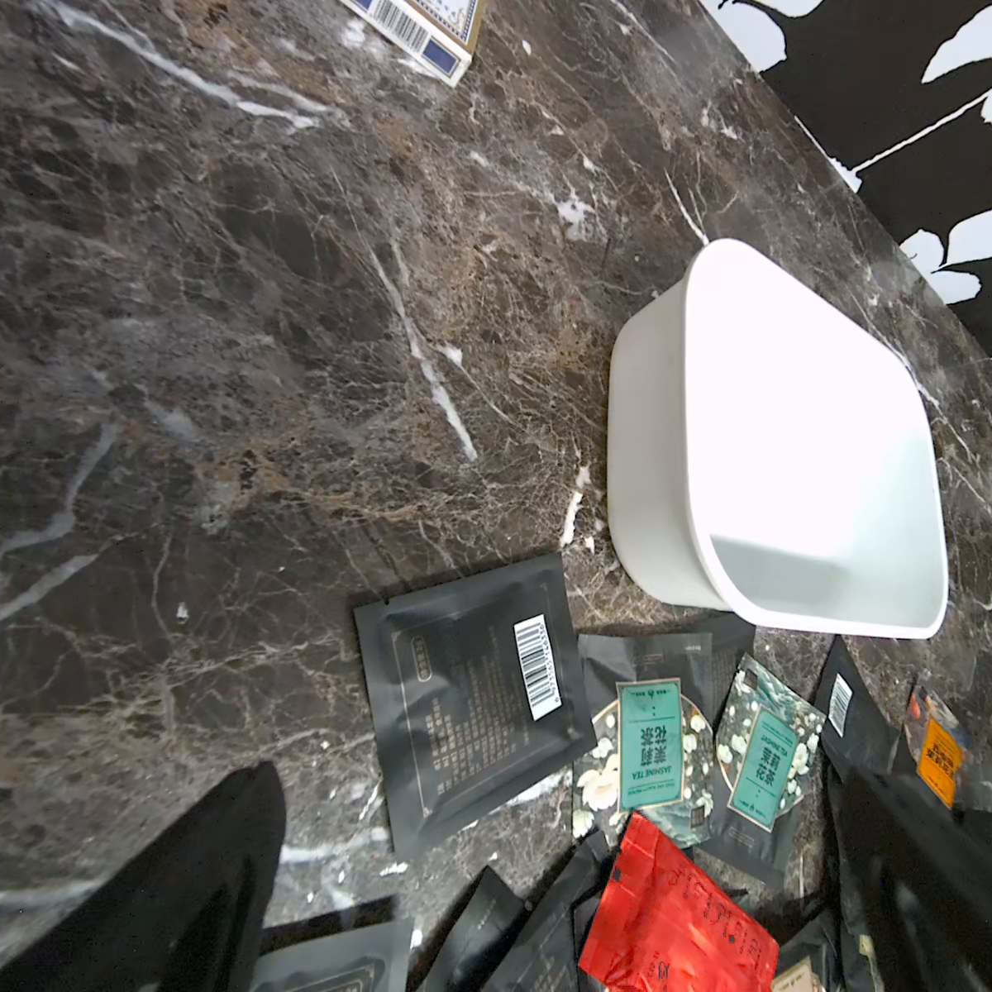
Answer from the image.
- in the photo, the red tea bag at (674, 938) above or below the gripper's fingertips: below
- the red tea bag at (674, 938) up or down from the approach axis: down
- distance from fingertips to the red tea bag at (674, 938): 6.9in
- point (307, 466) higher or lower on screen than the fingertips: higher
